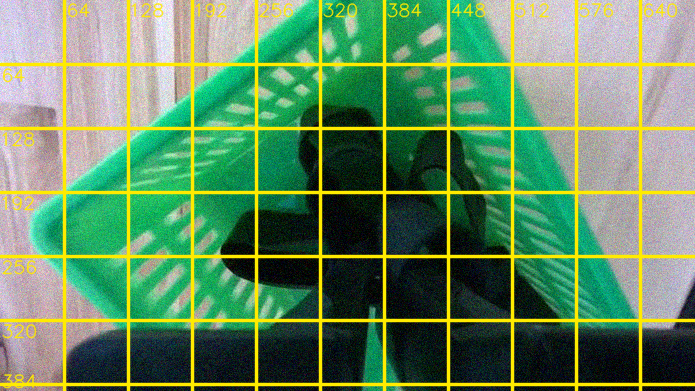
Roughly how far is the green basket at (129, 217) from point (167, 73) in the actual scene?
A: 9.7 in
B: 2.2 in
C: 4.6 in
B
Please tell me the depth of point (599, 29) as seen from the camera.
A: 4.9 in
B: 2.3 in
A
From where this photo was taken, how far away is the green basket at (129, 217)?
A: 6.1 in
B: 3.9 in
B
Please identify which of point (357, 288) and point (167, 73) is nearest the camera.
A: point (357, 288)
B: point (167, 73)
A
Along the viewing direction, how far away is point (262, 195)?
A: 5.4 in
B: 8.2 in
A
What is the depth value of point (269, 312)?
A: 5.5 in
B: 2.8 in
A
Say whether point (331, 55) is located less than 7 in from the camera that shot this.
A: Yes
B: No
A
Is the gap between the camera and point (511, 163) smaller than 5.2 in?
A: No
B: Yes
B
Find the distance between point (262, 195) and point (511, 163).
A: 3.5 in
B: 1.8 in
A
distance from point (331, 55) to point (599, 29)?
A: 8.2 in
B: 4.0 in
B
